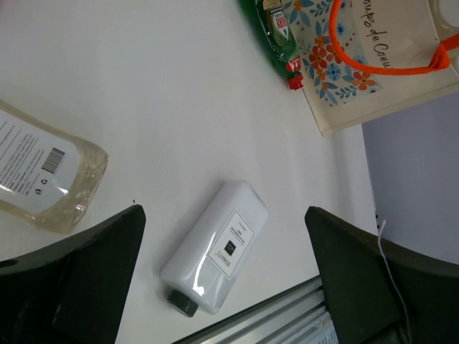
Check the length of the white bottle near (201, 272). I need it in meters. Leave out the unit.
0.176

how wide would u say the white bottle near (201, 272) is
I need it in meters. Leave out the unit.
0.079

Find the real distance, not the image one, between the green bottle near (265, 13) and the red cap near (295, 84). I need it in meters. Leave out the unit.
0.136

